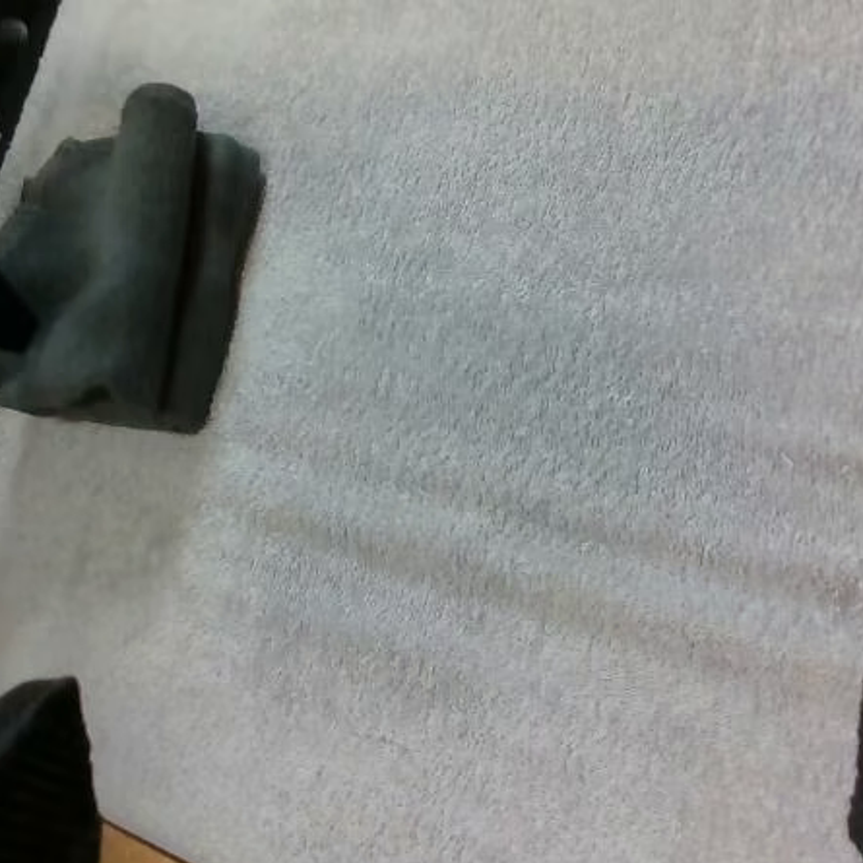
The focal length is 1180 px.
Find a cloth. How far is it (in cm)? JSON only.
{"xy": [121, 247], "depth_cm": 57.3}
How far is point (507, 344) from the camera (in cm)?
47.3
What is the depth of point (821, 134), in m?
0.42
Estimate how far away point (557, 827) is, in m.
0.40
